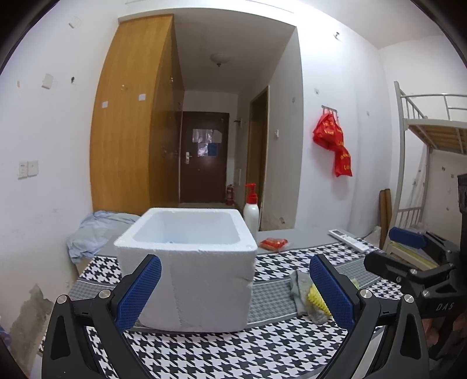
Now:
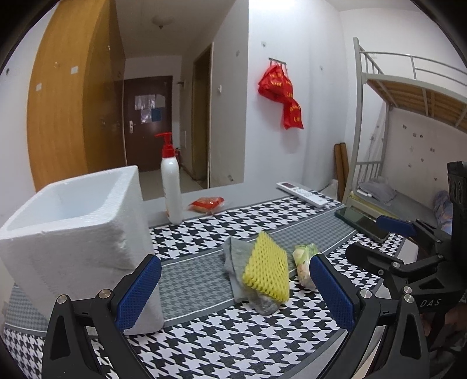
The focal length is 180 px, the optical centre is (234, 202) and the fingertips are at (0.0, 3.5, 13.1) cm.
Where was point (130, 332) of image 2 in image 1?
[216, 330]
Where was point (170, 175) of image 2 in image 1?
[253, 218]
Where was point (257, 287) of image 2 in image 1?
[316, 302]
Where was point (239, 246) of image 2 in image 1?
[303, 277]
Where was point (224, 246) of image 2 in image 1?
[292, 276]
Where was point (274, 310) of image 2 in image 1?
[324, 321]
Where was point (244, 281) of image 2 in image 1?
[309, 298]
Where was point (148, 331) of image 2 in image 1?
[232, 330]
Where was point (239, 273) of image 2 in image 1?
[303, 295]
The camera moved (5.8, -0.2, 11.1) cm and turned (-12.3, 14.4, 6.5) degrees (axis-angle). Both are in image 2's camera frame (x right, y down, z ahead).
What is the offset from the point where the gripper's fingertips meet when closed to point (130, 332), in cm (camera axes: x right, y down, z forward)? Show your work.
In image 1: (216, 330)
Lens distortion: too large to triangulate
Depth by eye ≈ 14.3 cm
Right of the camera ≈ -12.4 cm
Down from the camera ≈ 15.3 cm
Offset = (right, down, depth) - fingertips = (-12.4, 15.3, 14.3) - (0.0, 3.5, 13.1) = (-12.4, 11.8, 1.2) cm
Between the fingers? no
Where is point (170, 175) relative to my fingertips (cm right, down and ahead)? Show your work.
In image 1: (253, 218)
Lens distortion: too large to triangulate
Depth by eye ≈ 33.9 cm
Right of the camera ≈ -12.9 cm
Down from the camera ≈ -5.5 cm
Offset = (right, down, depth) - fingertips = (-12.9, -5.5, 33.9) - (0.0, 3.5, 13.1) = (-12.9, -9.0, 20.8) cm
Between the fingers? no
